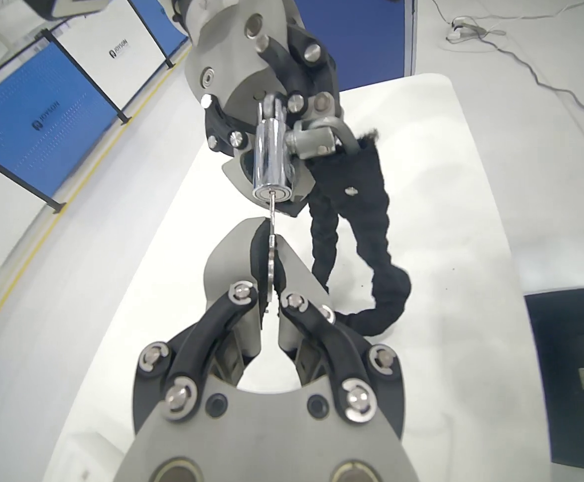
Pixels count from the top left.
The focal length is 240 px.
Does the key located at <272, 241> sit beyond the 0.2 m mark from the camera? Reply YES or NO.

NO

Find which of the counter located at <436, 170> and the spot at pixel <67, 279> lies farther from the camera. Answer in a sentence.

As for the counter located at <436, 170> and the spot at pixel <67, 279>, the farther away is the spot at pixel <67, 279>.

Please report the distance between the lens and the spot at pixel <309, 346>. I need it in m. Answer in a sentence.

Looking through the camera, the spot at pixel <309, 346> is about 0.081 m away.

Is it the case that the keyhole located at <271, 190> is closer to the camera than the spot at pixel <418, 249>? Reply YES or NO.

YES

How far would I have to move to get from the key located at <272, 241> to the spot at pixel <481, 14> in a straight line? I need it in m. Answer in a sentence.

The key located at <272, 241> and the spot at pixel <481, 14> sit about 2.703 m from each other.

Estimate the camera's range to the chrome lock located at <271, 159>. I need it in m. Answer in a sentence.

The chrome lock located at <271, 159> sits 0.107 m from the camera.

Tell me the distance between the chrome lock located at <271, 159> and the counter located at <436, 170>. I need it in m. Answer in a sentence.

distance from the chrome lock located at <271, 159> to the counter located at <436, 170> is roughly 0.359 m

